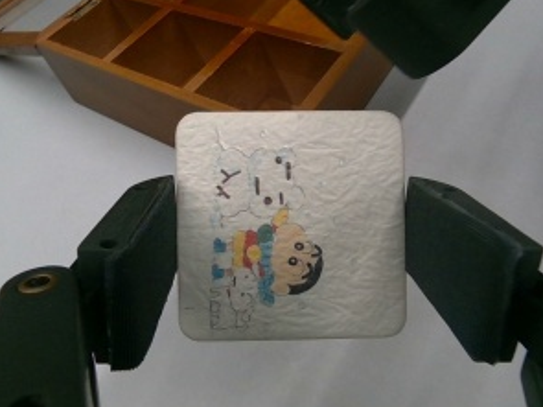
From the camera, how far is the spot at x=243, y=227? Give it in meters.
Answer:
0.092 m
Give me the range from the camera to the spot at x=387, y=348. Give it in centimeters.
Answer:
17.0 cm
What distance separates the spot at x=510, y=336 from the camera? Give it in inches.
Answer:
2.7 in
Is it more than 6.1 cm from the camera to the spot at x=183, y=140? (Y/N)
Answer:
Y
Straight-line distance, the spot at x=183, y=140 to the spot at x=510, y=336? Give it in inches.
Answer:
3.0 in
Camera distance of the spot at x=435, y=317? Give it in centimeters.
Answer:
17.5 cm
